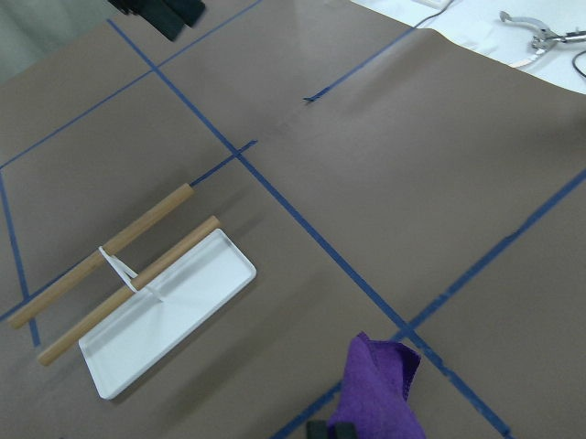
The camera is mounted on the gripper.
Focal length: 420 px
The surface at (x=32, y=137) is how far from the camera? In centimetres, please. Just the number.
93.9
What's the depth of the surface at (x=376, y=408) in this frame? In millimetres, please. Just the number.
250
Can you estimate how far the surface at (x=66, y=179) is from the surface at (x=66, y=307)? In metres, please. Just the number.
0.296
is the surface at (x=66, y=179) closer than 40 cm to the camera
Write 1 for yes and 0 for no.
0
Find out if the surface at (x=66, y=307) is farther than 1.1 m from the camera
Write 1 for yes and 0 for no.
0
